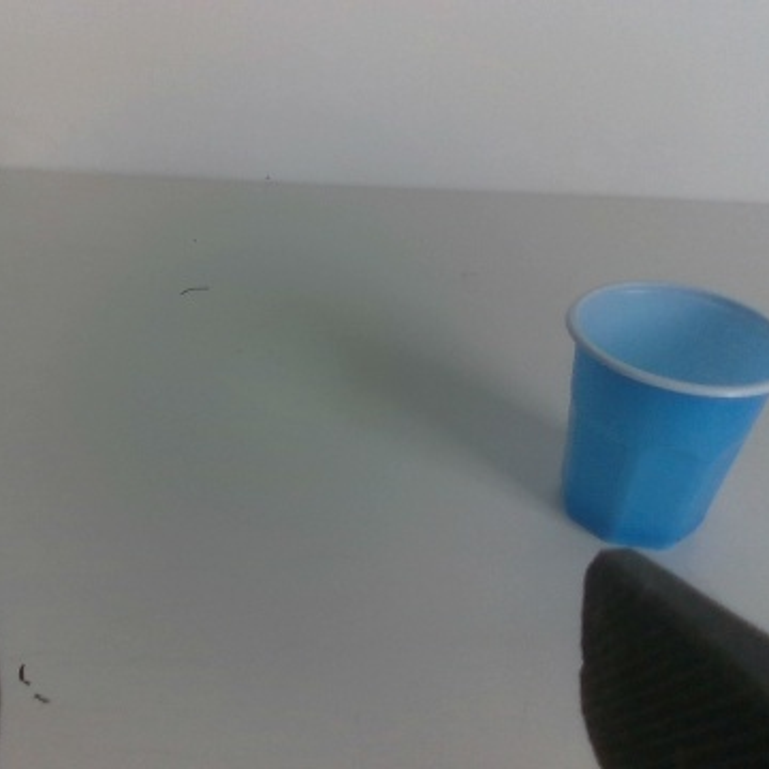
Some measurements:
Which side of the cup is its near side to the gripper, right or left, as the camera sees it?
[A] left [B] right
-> A
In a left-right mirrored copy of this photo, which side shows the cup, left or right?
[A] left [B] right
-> A
